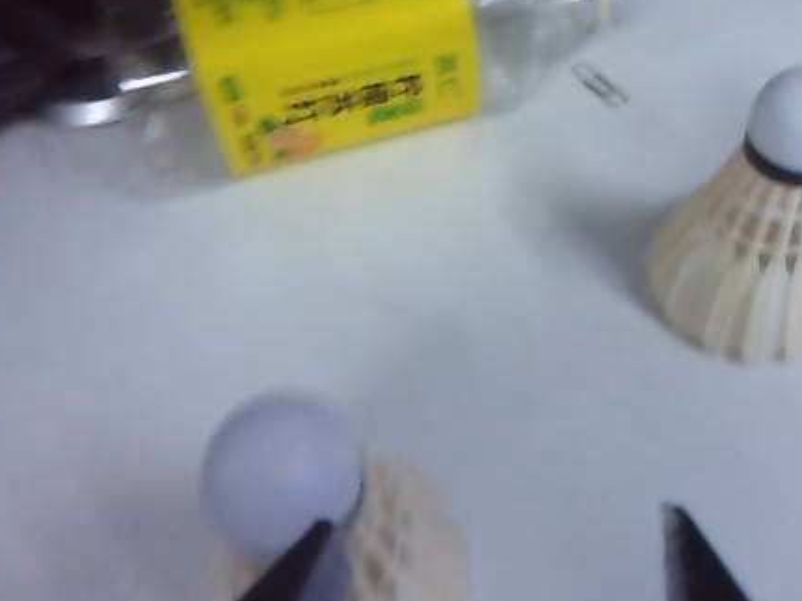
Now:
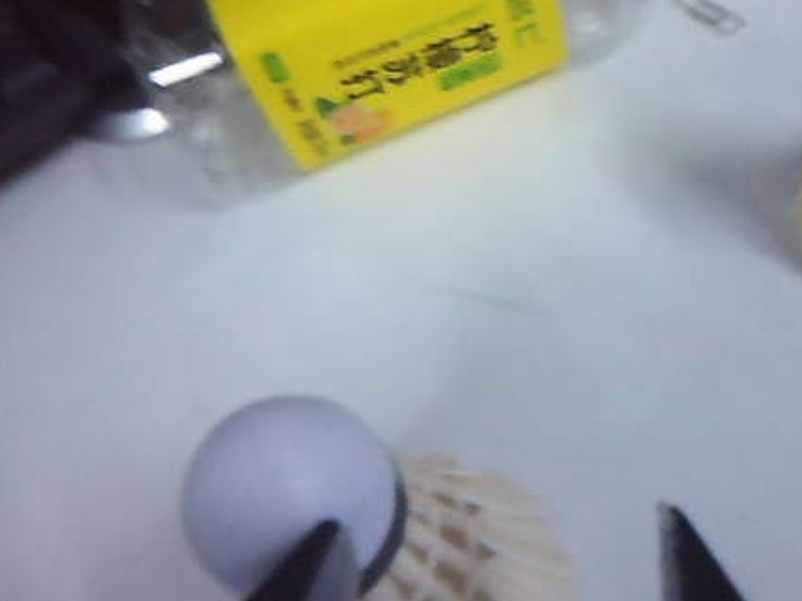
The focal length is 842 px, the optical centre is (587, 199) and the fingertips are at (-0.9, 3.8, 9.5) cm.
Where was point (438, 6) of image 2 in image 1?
[377, 55]
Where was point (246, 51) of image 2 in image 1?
[207, 71]
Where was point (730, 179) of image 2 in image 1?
[599, 228]
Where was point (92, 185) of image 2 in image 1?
[33, 163]
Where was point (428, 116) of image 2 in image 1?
[353, 143]
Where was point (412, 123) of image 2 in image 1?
[337, 147]
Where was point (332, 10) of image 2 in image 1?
[287, 47]
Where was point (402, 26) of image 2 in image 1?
[344, 68]
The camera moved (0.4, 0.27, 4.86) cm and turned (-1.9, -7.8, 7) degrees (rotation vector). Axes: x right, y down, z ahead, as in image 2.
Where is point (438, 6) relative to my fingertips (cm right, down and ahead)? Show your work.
Same point in image 1: (377, 55)
Lens distortion: small
With the camera's turn undone = (377, 55) rotated by (1.9, 7.8, -7) degrees = (477, 49)
Parallax in y = 49 - 6 = 43 px
Pixels from centre = 49 - 199 = -150 px
Depth = (focal length * move down - pixels from centre * move ahead) / parallax = (842 * 0.27 - (-150) * 4.86) / 43 = (227.34 - (-729)) / 43 = 956.34 / 43 = 22.2 cm
Right of the camera = (x - centre x) * depth / focal length = (438 - 587) * 22.2 / 842 = -3.9 cm
Down from the camera = (y - centre y) * depth / focal length = (6 - 199) * 22.2 / 842 = -5.1 cm
From the fingertips = (right, down, depth) - fingertips = (-3.9, -5.1, 22.2) - (-0.9, 3.8, 9.5) = (-3.0, -8.9, 12.7) cm
Would closing now pinch that exact spot? no
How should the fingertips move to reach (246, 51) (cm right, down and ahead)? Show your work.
Same point in image 1: (207, 71)
Lens distortion: small
With the camera's turn undone = (207, 71) rotated by (1.9, 7.8, -7) degrees = (323, 88)
Parallax in x = 323 - 246 = 77 px
Pixels from centre = 323 - 587 = -264 px
Depth = (focal length * move right - pixels from centre * move ahead) / parallax = (842 * 0.4 - (-264) * 4.86) / 77 = (336.8 - (-1283.04)) / 77 = 1619.84 / 77 = 21.0 cm
Right of the camera = (x - centre x) * depth / focal length = (246 - 587) * 21.0 / 842 = -8.5 cm
Down from the camera = (y - centre y) * depth / focal length = (51 - 199) * 21.0 / 842 = -3.7 cm
From the fingertips = (right, down, depth) - fingertips = (-8.5, -3.7, 21.0) - (-0.9, 3.8, 9.5) = (-7.6, -7.5, 11.5) cm
Would closing now pinch that exact spot? no
